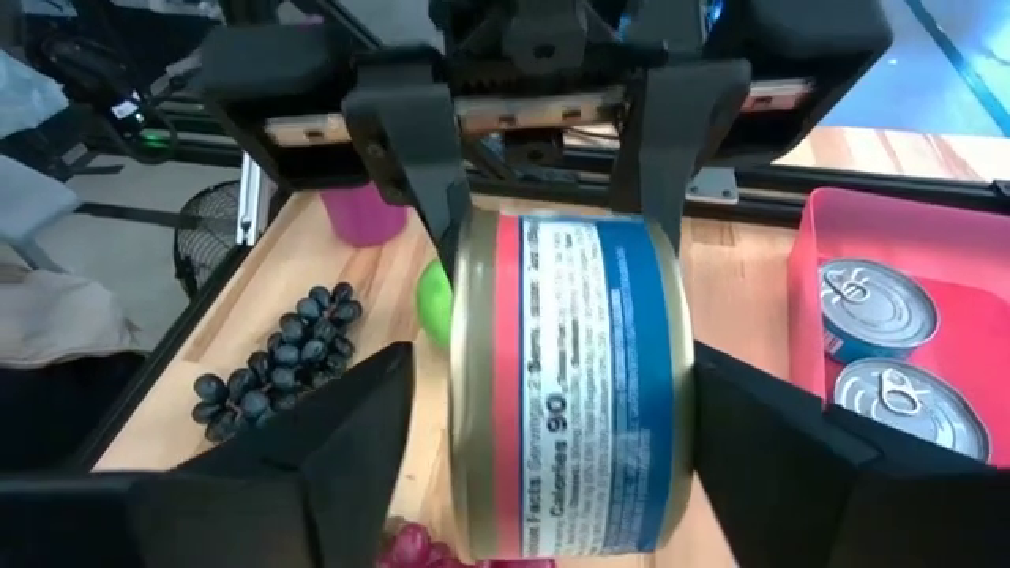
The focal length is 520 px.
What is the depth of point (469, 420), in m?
0.09
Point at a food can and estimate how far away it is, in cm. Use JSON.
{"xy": [573, 344], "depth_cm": 9.2}
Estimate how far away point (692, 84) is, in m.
0.13
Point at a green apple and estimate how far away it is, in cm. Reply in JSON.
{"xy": [433, 294], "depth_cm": 36.1}
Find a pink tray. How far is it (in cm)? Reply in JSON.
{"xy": [941, 243], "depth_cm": 41.7}
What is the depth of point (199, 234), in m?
1.06
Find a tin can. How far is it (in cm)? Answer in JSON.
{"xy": [889, 392], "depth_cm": 33.2}
